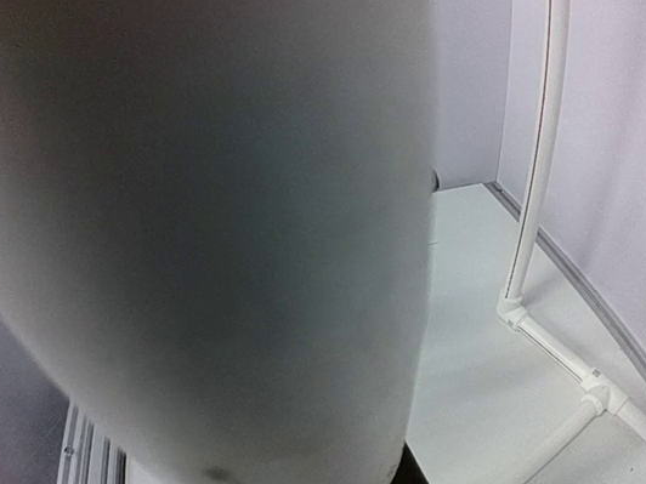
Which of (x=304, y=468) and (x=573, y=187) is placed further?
(x=573, y=187)

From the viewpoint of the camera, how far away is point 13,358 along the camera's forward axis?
1.877 ft

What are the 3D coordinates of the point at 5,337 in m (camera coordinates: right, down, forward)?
(-0.590, 0.182, 0.611)

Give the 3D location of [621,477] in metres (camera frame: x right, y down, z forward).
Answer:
(0.353, 0.282, 0.355)

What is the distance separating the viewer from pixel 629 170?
0.487m

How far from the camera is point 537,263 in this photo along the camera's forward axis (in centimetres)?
64.9

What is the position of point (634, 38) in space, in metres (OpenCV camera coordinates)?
(0.420, -0.271, 0.408)

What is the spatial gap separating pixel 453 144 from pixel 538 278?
35.5 centimetres

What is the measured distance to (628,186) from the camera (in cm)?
49.5

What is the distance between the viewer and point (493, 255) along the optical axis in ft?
2.227

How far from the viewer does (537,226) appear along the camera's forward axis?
1.454ft

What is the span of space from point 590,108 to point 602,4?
167 mm

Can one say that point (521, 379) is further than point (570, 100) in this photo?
No

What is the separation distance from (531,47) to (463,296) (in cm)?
47.6

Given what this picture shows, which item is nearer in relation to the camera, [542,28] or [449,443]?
[449,443]

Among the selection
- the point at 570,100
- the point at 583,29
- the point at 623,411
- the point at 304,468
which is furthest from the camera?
the point at 570,100

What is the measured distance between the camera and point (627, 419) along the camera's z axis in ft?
1.301

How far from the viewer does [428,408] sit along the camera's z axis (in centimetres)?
48.0

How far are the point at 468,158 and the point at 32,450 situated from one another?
975 millimetres

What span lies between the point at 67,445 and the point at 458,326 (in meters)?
0.576

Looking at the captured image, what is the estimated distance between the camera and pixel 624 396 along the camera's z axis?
41.3 cm

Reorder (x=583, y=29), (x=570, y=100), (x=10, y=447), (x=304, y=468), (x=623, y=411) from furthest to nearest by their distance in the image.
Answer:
(x=570, y=100), (x=583, y=29), (x=10, y=447), (x=623, y=411), (x=304, y=468)
